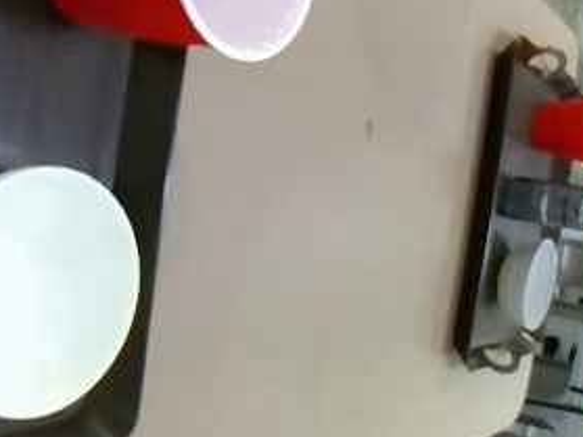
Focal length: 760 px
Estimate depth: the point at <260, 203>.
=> 0.62 m
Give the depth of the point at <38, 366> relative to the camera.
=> 0.35 m
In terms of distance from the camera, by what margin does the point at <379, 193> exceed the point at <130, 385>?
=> 0.33 m
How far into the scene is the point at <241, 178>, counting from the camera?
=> 0.59 m
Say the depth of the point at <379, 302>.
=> 0.85 m
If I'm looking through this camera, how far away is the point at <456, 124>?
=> 0.96 m
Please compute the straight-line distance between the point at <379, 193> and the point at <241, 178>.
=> 0.25 m
